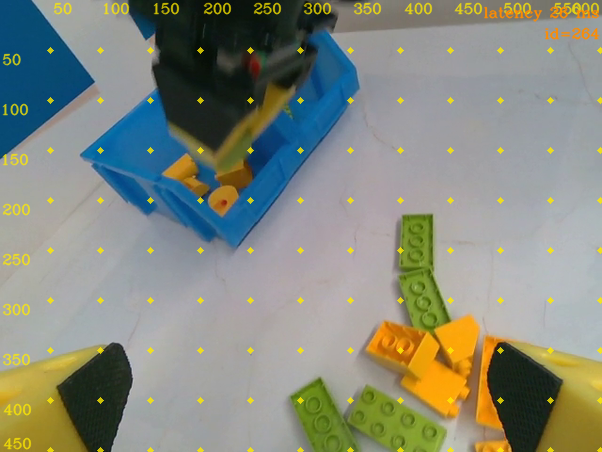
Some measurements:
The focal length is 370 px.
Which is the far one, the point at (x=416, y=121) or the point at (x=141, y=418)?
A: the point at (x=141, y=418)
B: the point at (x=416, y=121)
B: the point at (x=416, y=121)
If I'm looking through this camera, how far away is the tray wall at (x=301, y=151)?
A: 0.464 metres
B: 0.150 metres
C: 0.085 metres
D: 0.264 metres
A: 0.464 metres
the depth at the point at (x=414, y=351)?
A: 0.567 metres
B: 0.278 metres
B: 0.278 metres
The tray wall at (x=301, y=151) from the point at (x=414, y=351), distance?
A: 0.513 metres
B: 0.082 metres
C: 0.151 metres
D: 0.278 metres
D: 0.278 metres
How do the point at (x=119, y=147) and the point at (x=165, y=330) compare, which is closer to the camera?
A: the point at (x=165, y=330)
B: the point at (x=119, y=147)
A: the point at (x=165, y=330)
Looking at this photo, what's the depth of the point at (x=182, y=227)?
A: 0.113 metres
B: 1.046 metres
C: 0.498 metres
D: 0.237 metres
C: 0.498 metres
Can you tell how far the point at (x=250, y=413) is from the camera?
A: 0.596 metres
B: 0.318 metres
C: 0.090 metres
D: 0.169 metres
B: 0.318 metres
